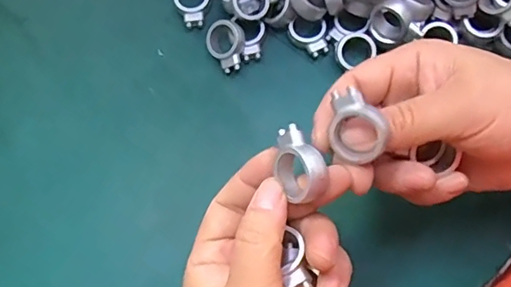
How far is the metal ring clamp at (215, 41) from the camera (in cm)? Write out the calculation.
Edges: (225, 19), (225, 73)
Real span ≈ 3.7 cm
Span in the image = 73 - 19 = 54 px
Focal length ≈ 490 px
Depth = focal length * real span / span in the image = 490 * 3.7 / 54 = 33.6 cm
